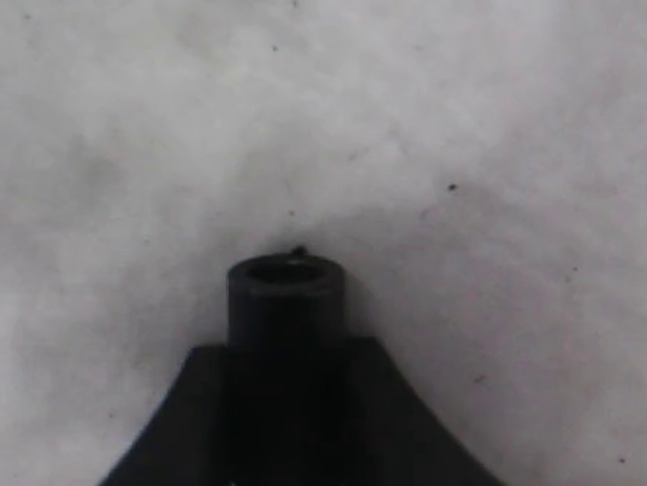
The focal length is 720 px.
Taking depth into account, what's the distance between the black sleeve at (x=288, y=378) and pixel (x=435, y=369) (inches)? 1.1 inches
How far do you reckon pixel (x=327, y=191) is from the white bench at (x=99, y=75) (inches)? 1.4 inches
Has pixel (x=204, y=313) got more than 2.2 inches of space between it and the camera? yes
Tell me how far into the scene pixel (x=291, y=59) sits, measured from the camera. (in inches) 3.9 inches
